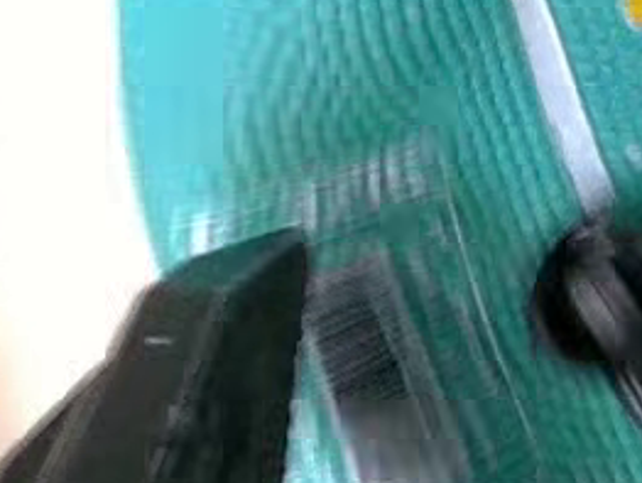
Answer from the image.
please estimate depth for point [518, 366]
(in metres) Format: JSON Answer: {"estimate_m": 0.120}
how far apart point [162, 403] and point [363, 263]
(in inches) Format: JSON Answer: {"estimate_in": 2.0}
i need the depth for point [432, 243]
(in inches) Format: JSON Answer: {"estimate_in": 4.7}
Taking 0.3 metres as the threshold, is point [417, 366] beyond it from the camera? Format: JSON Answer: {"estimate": false}
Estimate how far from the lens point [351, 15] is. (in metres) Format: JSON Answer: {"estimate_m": 0.114}
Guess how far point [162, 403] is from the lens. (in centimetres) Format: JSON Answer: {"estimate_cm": 7.1}
